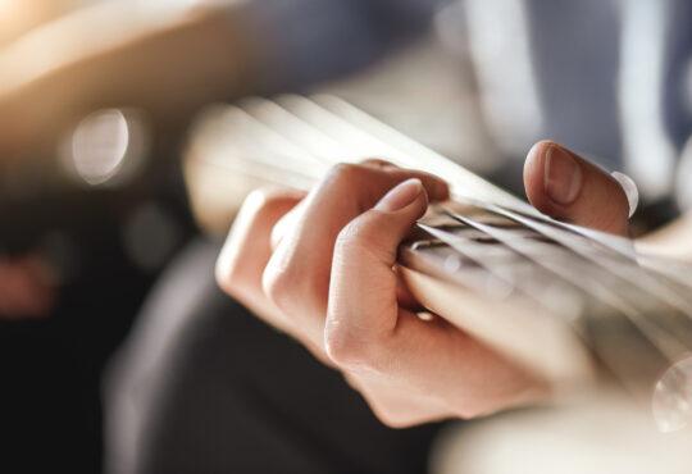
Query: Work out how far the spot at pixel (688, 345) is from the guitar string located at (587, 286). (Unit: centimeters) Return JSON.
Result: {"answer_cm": 3.2}
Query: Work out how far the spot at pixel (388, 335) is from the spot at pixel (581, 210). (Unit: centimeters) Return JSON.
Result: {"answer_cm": 7.9}
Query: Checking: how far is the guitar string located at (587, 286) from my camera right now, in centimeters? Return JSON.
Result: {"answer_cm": 27.6}
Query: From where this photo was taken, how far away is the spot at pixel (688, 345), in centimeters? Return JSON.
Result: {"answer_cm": 27.0}
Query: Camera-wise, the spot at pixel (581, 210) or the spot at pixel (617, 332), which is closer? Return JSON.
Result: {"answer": "spot at pixel (617, 332)"}
